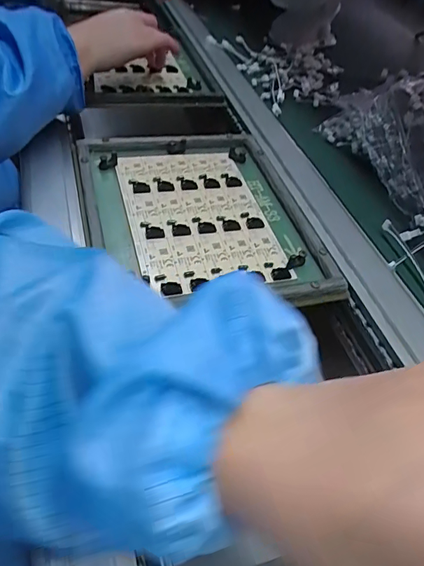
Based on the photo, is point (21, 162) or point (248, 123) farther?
point (248, 123)

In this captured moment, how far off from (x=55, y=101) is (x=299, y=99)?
0.330 m

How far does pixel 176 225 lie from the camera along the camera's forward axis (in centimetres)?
38.4

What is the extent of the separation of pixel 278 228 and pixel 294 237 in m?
0.022

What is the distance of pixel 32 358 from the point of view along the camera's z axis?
18.4 centimetres

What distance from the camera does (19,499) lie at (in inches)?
7.17

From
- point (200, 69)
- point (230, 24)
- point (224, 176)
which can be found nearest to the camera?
point (224, 176)

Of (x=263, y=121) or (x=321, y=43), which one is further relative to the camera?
(x=321, y=43)

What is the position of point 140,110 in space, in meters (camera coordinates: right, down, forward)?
(-0.092, -0.222, 0.548)

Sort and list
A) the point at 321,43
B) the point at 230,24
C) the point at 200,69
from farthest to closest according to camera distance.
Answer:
the point at 230,24 > the point at 321,43 > the point at 200,69

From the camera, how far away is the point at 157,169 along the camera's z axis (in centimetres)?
44.7

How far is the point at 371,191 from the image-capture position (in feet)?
1.483

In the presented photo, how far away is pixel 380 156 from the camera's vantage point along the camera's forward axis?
1.536 ft

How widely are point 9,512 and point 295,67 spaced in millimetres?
653

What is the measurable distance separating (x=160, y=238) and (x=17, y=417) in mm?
224

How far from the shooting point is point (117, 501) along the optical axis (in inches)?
5.38

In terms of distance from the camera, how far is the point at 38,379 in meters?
0.183

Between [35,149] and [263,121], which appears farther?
[263,121]

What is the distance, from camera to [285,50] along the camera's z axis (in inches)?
25.72

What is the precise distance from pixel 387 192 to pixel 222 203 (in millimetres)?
173

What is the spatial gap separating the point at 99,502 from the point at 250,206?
12.99 inches

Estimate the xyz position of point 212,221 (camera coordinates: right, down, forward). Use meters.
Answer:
(0.000, -0.057, 0.398)

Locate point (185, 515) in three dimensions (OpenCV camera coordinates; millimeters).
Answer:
(-9, 77, 140)
